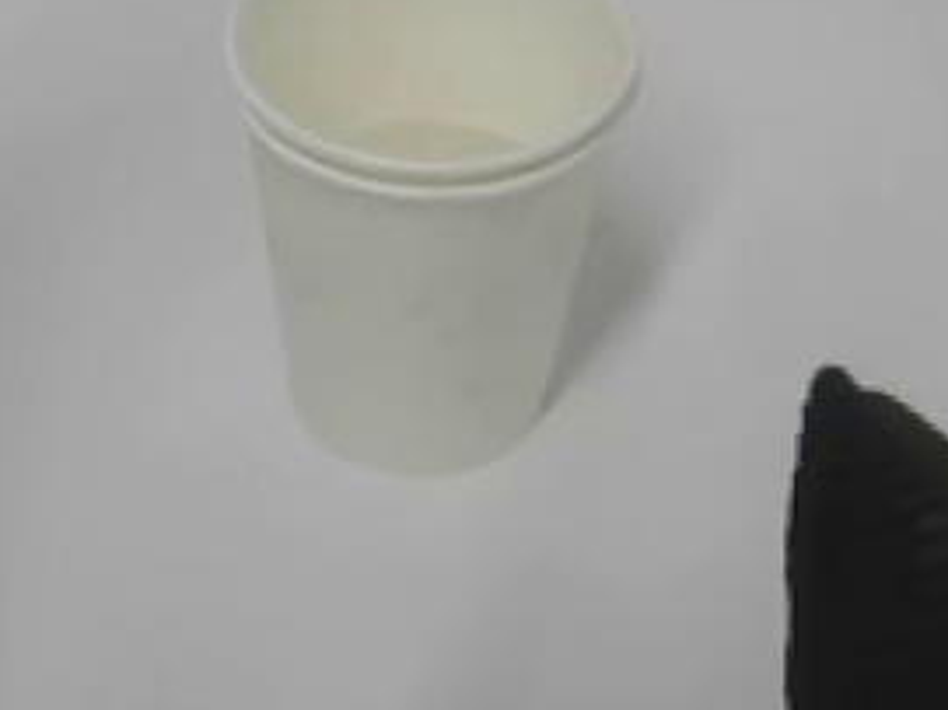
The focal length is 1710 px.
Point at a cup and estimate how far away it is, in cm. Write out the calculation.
Location: (432, 68)
Edge pixels: (264, 223), (601, 162)
Size in pixels = sqrt((601 - 264)**2 + (223 - 162)**2) = 342 px
Real size ~ 6.1 cm
Depth = focal length * real size / size in pixels = 1710 * 6.1 / 342 = 30.5 cm
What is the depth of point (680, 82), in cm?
43.7
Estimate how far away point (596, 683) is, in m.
0.303
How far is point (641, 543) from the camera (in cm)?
32.6
